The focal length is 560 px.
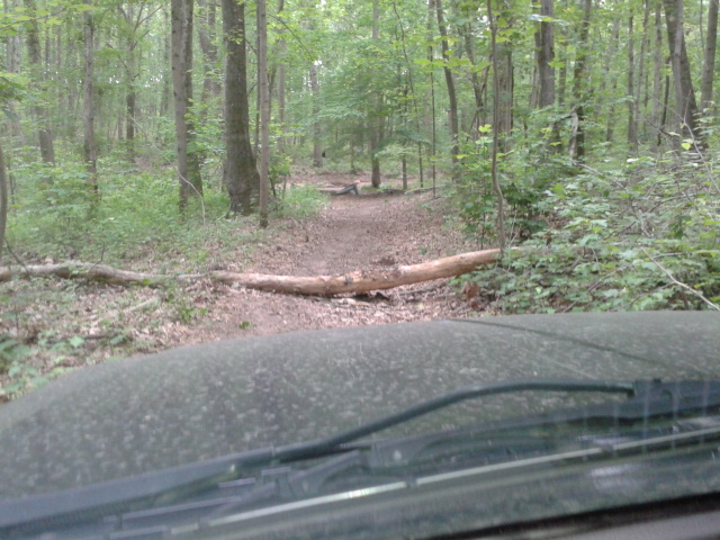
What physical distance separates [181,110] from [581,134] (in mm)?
10140

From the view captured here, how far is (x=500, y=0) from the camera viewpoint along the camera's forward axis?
8305 mm

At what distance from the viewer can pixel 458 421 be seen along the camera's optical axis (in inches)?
72.0

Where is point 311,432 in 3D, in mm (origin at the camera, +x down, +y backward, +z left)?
(527, -1808, 159)

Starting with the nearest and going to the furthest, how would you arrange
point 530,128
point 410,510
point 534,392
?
1. point 410,510
2. point 534,392
3. point 530,128

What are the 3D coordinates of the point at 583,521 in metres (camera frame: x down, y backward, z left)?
(0.58, -1.29, -0.51)

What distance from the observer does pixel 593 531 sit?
126 cm

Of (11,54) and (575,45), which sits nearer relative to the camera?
(575,45)

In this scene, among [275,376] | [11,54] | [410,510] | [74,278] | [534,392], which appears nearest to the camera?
[410,510]

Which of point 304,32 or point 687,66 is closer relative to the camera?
point 687,66

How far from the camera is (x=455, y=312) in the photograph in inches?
329

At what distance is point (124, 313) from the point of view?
7477 millimetres

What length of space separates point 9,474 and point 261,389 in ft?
3.10

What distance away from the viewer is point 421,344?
2.99 meters

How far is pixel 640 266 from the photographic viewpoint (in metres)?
6.16

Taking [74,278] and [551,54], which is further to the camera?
[551,54]

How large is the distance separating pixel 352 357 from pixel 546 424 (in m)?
1.22

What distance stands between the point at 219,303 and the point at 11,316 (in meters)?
2.58

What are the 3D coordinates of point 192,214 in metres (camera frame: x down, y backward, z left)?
(-1.53, -15.32, 4.59)

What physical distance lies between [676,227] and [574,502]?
22.1 ft

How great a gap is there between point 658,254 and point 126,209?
13450 mm

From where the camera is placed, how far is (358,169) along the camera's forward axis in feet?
119

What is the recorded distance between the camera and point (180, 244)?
12133mm
